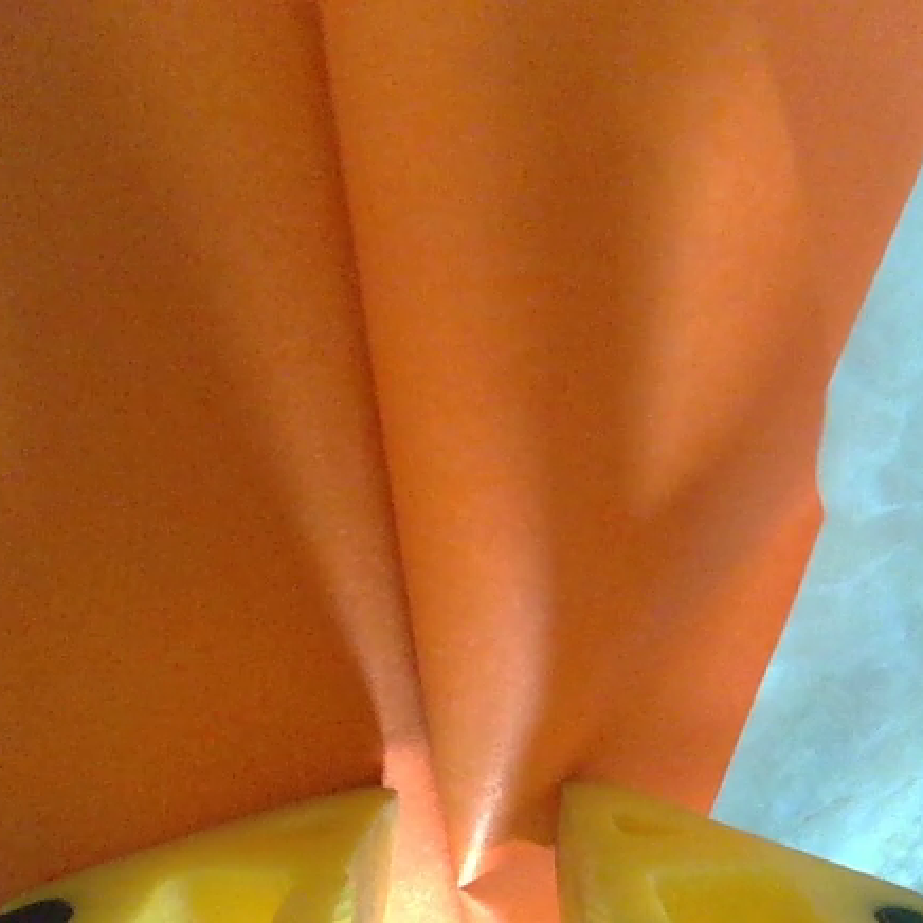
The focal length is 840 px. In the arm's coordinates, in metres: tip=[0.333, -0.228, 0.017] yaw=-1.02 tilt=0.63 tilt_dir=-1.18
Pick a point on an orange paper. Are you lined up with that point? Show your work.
Orange paper: at (322, 382)
Where the gripper would land if lowered vertically: (465, 814)
Error right in the picture ≈ -0.010 m
Error up in the picture ≈ 0.053 m
Picture right, in the arm's axes = (cos(yaw), sin(yaw)) = (cos(-1.02), sin(-1.02)) = (0.523, -0.852)
Picture up, in the arm's axes = (-sin(yaw), cos(yaw)) = (0.852, 0.523)
Move = error right × picture right + error up × picture up = -0.010 × (0.523, -0.852) + 0.053 × (0.852, 0.523) = (0.040, 0.036) m
New position = tip + move = (0.333, -0.228) + (0.040, 0.036) = (0.373, -0.192) m
Length of the move = √(0.040² + 0.036²) = 0.054 m
Lined up (within 0.02 m)? 0.054 ≥ 0.02, so no
